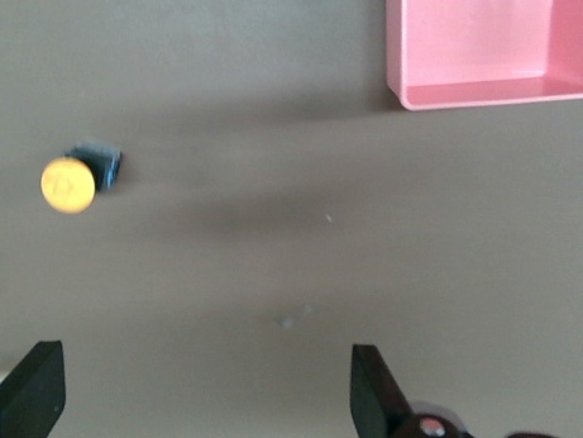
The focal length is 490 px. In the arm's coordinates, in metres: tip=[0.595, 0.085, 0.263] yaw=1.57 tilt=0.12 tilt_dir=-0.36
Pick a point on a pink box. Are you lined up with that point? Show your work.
Pink box: at (503, 18)
Going straight down, the gripper lands at: (242, 177)
Error right in the picture ≈ 0.210 m
Error up in the picture ≈ 0.130 m
Picture right, in the arm's axes = (cos(yaw), sin(yaw)) = (cos(1.57), sin(1.57)) = (0.001, 1.000)
Picture up, in the arm's axes = (-sin(yaw), cos(yaw)) = (-1.000, 0.001)
Move = error right × picture right + error up × picture up = 0.210 × (0.001, 1.000) + 0.130 × (-1.000, 0.001) = (-0.130, 0.210) m
Goal = tip + move = (0.595, 0.085) + (-0.130, 0.210) = (0.465, 0.295) m
Length of the move = √((-0.130)² + 0.210²) = 0.247 m
Lined up (within 0.02 m)? 0.247 ≥ 0.02, so no
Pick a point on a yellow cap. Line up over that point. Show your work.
Yellow cap: at (68, 182)
Going straight down, the gripper lands at: (242, 177)
Error right in the picture ≈ -0.122 m
Error up in the picture ≈ 0.015 m
Picture right, in the arm's axes = (cos(yaw), sin(yaw)) = (cos(1.57), sin(1.57)) = (0.001, 1.000)
Picture up, in the arm's axes = (-sin(yaw), cos(yaw)) = (-1.000, 0.001)
Move = error right × picture right + error up × picture up = -0.122 × (0.001, 1.000) + 0.015 × (-1.000, 0.001) = (-0.015, -0.122) m
Goal = tip + move = (0.595, 0.085) + (-0.015, -0.122) = (0.580, -0.037) m
Length of the move = √((-0.015)² + (-0.122)²) = 0.123 m
Lined up before the move (within 0.02 m)? 0.123 ≥ 0.02, so no
